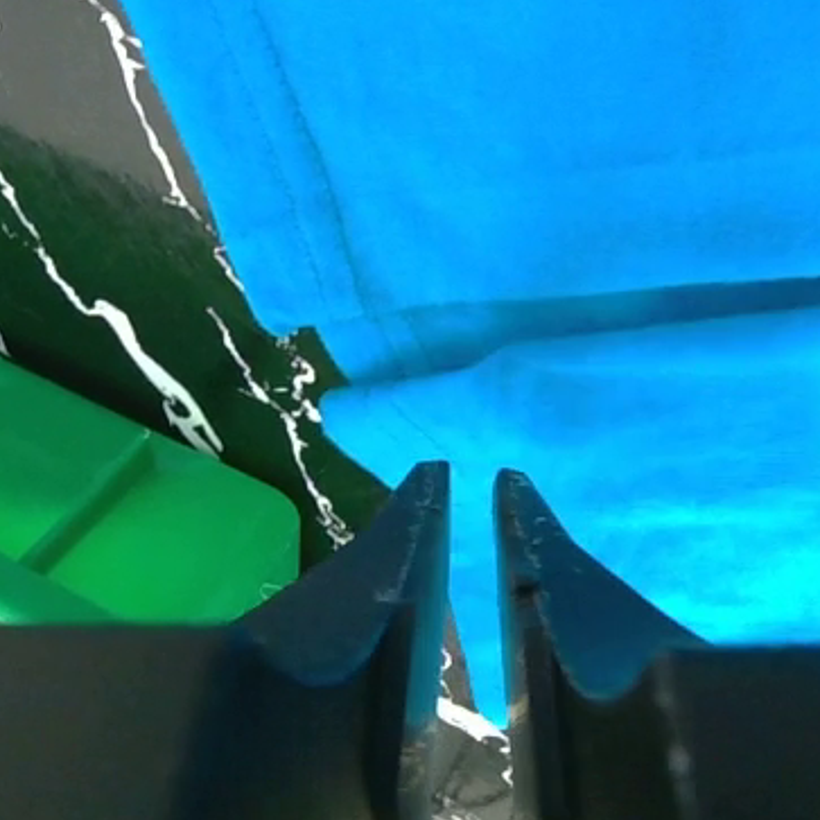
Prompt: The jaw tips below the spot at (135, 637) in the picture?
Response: No.

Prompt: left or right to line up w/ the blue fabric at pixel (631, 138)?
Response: Right.

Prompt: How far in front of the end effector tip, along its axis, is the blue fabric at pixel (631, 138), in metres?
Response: 0.017 m.

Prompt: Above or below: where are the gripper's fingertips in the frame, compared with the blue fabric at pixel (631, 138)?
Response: Below.

